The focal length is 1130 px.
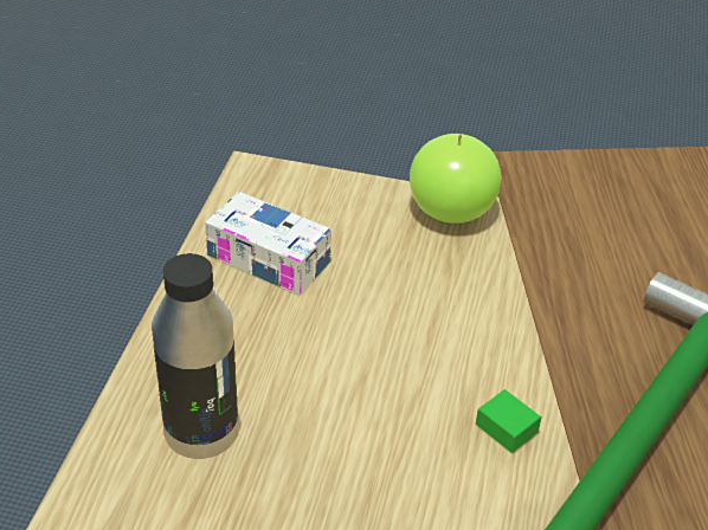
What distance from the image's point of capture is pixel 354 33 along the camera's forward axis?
2.821 metres

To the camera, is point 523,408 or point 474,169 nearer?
point 523,408

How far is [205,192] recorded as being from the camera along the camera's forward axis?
233.3 cm

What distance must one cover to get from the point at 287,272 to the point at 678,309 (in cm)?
30.0

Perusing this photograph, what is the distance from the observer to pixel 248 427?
2.583ft

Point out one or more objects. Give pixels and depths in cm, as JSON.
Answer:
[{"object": "block", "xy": [508, 420], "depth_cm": 77.7}, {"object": "bottle", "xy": [195, 361], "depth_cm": 70.1}, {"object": "hammer", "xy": [647, 421], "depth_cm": 76.8}, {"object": "box", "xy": [269, 243], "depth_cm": 87.7}]

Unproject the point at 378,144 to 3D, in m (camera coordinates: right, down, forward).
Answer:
(0.053, -0.264, 2.475)

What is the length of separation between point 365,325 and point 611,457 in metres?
0.215

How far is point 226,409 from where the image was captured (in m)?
0.746

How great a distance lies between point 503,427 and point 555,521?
0.084m

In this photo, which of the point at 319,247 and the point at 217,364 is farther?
the point at 319,247

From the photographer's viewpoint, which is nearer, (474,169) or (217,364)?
(217,364)

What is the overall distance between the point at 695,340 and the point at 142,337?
16.06 inches

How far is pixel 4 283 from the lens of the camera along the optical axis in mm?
2111

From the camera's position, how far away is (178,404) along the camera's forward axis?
730 millimetres

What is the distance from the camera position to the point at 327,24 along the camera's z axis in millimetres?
2851

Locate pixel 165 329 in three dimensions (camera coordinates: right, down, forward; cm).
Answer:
(-11.7, 4.0, 69.5)

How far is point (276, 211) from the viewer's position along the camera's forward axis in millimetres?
906
